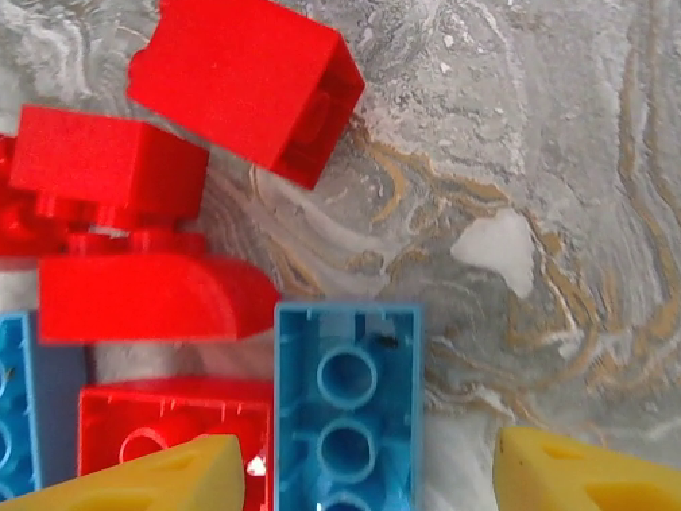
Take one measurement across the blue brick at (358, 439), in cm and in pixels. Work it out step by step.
Physical size ~ 3.1 cm
Opposite edges: (276, 439), (422, 440)
Apparent size = sqrt((422 - 276)**2 + (440 - 439)**2) = 146 px
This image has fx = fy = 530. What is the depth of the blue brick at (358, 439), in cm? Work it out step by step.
Depth = focal length * physical size / apparent size = 530 * 3.1 / 146 = 11.3 cm
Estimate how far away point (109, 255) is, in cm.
11.3
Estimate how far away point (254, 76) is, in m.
0.108
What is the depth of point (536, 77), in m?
0.129
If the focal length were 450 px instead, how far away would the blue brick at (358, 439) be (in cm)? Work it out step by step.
Depth = focal length * physical size / apparent size = 450 * 3.1 / 146 = 9.6 cm
